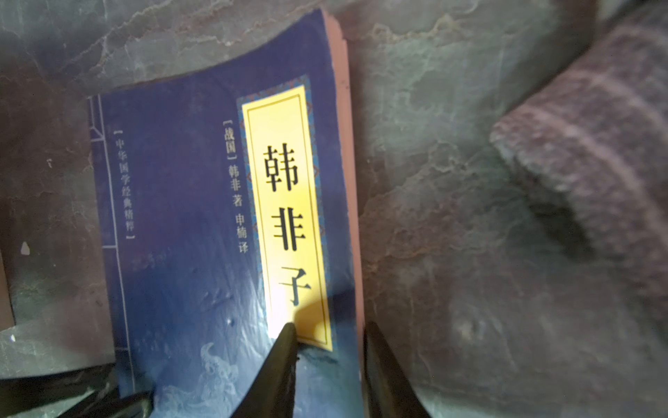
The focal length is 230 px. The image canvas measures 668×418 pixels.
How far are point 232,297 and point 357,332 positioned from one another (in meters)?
0.06

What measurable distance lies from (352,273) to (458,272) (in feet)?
0.14

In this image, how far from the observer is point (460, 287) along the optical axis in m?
0.09

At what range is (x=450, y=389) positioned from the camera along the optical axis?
0.10 meters

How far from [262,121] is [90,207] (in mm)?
133

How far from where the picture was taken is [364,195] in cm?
9.9

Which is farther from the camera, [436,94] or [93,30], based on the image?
[93,30]

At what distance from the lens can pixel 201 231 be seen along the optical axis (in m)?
0.11

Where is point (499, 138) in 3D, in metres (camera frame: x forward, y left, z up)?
(0.084, -0.061, 0.023)

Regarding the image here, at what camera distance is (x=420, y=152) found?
9.2cm

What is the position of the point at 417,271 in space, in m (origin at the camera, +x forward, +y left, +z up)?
(0.096, -0.036, -0.025)

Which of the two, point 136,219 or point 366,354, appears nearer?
point 366,354

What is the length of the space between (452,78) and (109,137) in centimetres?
16.4

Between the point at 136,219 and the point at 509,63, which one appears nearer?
the point at 509,63

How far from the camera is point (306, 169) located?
88 mm

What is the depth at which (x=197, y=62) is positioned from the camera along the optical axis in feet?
0.38

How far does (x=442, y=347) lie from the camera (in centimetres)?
9.5
